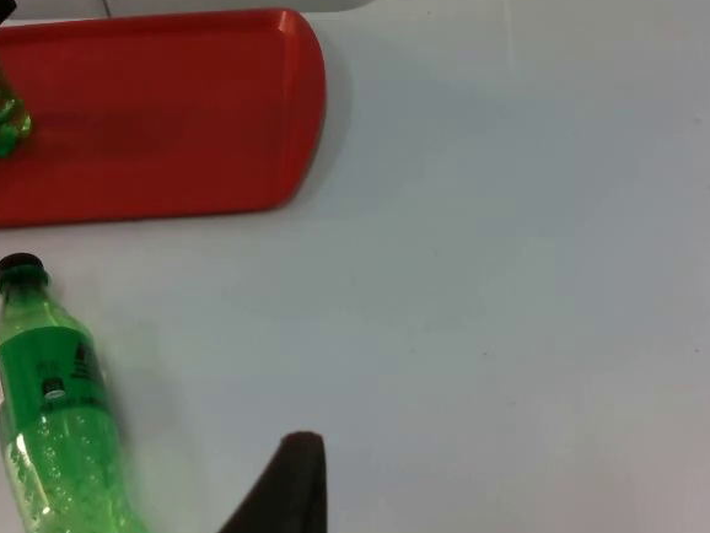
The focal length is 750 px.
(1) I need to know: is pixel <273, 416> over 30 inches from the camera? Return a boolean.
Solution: false
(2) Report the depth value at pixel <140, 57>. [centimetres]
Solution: 69.0
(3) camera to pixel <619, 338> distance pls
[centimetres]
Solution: 46.2
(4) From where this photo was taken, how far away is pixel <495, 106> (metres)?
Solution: 0.617
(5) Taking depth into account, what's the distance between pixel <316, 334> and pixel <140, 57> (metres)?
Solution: 0.359
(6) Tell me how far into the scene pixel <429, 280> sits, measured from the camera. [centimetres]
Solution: 50.2
